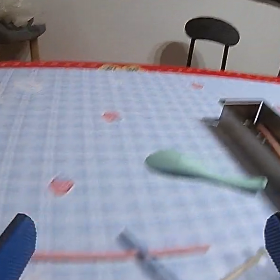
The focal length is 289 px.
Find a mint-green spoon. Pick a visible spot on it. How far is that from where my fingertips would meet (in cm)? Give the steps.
Where the fingertips would meet: pixel (150, 212), depth ≈ 13.1 cm
Mint-green spoon: pixel (198, 167), depth ≈ 34.2 cm
Forward = object depth - fingertip depth = 34.2 - 13.1 = 21.1 cm
Right of the fingertips ≈ 5.7 cm
Down from the fingertips ≈ 0.1 cm
Distance = √(forward² + right² + down²) = √(21.1² + 5.7² + 0.1²) = 21.9 cm
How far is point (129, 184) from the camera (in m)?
0.318
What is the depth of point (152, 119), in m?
0.441
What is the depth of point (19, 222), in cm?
9.6
